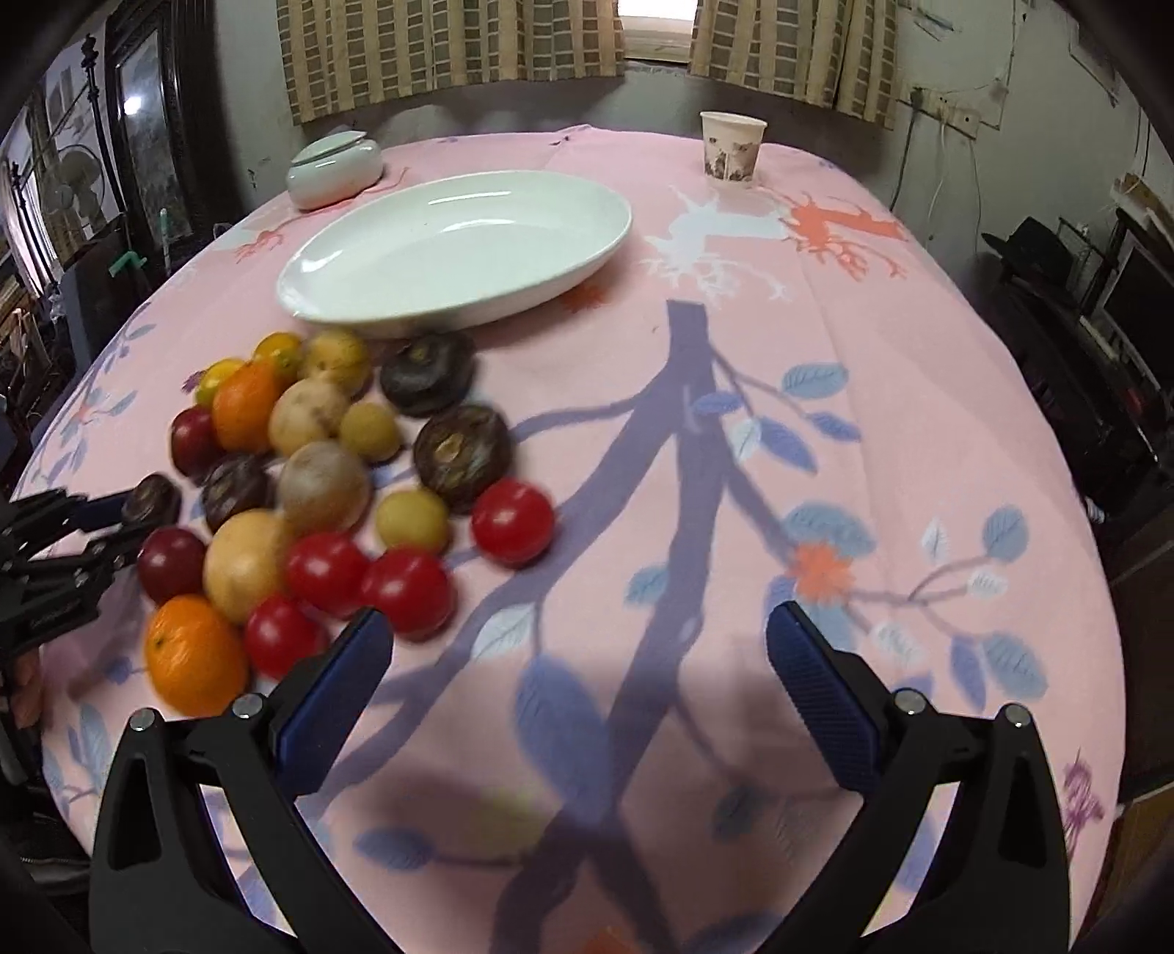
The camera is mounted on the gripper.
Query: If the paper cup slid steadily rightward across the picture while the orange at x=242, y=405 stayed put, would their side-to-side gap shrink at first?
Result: no
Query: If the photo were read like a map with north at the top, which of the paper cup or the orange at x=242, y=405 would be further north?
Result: the paper cup
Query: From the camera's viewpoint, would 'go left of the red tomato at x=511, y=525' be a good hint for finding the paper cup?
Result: no
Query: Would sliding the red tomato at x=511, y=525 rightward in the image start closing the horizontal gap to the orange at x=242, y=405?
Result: no
